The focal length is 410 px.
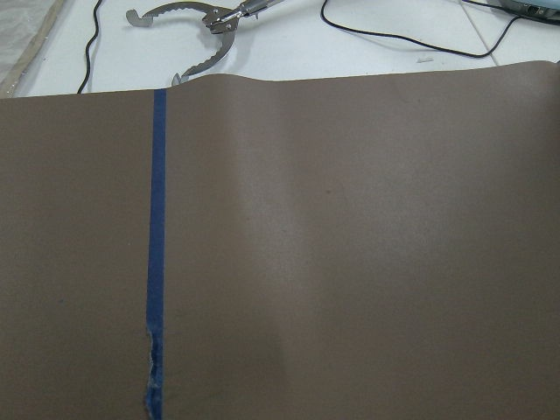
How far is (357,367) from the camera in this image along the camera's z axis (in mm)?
233

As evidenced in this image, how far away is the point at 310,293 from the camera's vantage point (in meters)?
0.26

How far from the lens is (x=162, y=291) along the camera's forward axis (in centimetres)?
25.1

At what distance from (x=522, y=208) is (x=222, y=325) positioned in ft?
0.74

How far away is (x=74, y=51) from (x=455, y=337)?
0.53 meters

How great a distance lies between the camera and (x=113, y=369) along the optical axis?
22.8 centimetres

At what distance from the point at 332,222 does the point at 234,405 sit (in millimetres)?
130

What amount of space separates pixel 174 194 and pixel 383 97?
193mm

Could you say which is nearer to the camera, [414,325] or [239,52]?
[414,325]

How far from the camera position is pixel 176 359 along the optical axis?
23.2 centimetres

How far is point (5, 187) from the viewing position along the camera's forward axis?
28.6 centimetres

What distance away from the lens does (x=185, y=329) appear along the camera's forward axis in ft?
0.79

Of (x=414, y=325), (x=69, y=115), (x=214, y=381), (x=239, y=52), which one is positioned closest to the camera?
(x=214, y=381)

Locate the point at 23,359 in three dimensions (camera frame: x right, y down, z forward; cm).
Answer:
(-14.5, 8.3, 22.8)

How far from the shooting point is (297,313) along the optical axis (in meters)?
0.25

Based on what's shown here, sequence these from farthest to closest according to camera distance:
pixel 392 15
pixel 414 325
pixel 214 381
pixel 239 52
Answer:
1. pixel 392 15
2. pixel 239 52
3. pixel 414 325
4. pixel 214 381

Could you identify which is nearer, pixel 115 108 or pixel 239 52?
pixel 115 108

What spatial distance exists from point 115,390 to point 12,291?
9.2cm

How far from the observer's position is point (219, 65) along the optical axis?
50.7 centimetres

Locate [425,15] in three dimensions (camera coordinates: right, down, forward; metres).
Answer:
(0.207, -0.282, 0.580)

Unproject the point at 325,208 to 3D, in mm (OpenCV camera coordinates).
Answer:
(32, -3, 287)

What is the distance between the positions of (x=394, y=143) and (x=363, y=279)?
11.9 cm

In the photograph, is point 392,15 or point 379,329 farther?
point 392,15
